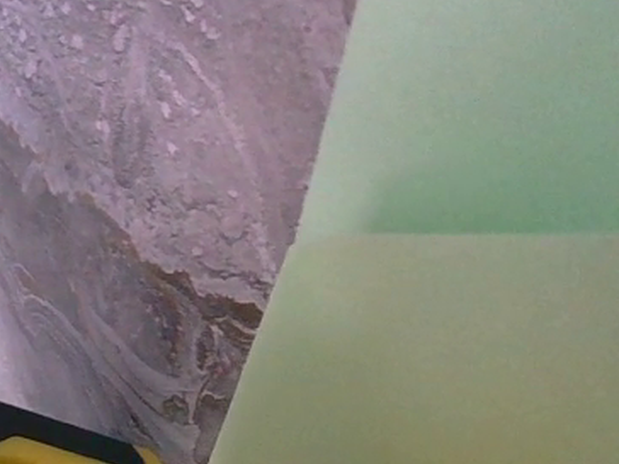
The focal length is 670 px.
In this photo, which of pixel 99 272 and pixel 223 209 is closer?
pixel 223 209

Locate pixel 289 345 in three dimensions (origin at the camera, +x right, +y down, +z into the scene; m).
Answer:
(-0.003, 0.015, 0.085)

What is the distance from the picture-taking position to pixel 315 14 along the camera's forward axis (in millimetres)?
94

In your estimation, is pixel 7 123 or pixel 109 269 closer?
pixel 109 269

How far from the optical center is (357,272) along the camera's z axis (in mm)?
78

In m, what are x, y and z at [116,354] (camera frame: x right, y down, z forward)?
(-0.044, 0.028, 0.146)

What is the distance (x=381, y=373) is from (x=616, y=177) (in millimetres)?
33

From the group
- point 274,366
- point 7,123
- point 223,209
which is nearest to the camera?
point 274,366

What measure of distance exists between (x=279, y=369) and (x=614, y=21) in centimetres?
5.4

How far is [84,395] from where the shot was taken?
16.1 centimetres

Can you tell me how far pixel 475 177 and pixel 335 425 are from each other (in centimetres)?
3.6

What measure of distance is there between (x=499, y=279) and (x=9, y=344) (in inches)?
6.43

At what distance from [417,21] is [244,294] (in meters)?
0.056

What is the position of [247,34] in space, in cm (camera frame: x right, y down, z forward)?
(-1.0, -3.0, 10.3)

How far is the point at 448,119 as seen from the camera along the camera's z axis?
2.91 inches

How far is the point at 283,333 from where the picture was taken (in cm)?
8.5

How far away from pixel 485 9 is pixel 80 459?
4.05 inches

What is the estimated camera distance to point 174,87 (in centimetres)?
11.7

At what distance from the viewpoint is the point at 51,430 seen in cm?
12.3

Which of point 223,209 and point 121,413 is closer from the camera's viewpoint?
point 223,209

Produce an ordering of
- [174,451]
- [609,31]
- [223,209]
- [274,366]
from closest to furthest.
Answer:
1. [609,31]
2. [274,366]
3. [223,209]
4. [174,451]

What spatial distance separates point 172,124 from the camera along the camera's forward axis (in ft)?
0.391

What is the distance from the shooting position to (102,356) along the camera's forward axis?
151 mm
